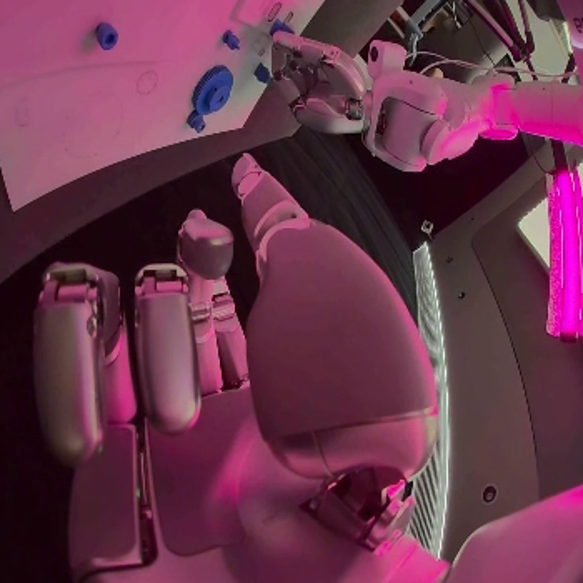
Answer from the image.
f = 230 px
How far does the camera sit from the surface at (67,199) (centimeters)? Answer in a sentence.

Along the camera's viewing axis, the surface at (67,199) is 15cm out.

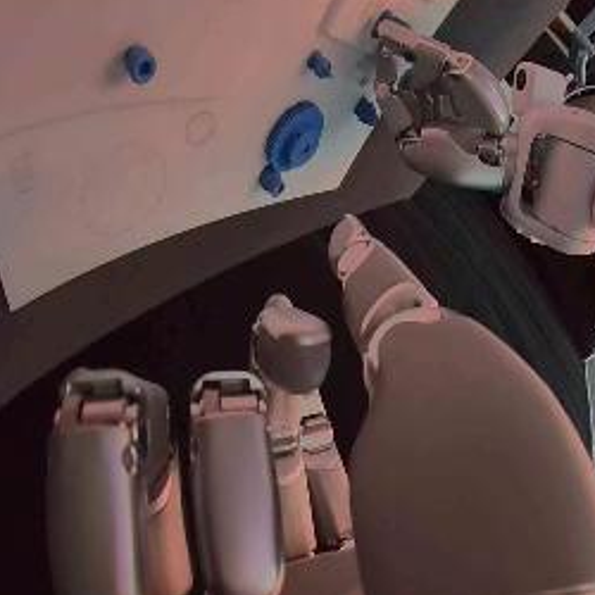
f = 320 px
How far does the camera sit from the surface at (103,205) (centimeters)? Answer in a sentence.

Along the camera's viewing axis, the surface at (103,205) is 20cm out.

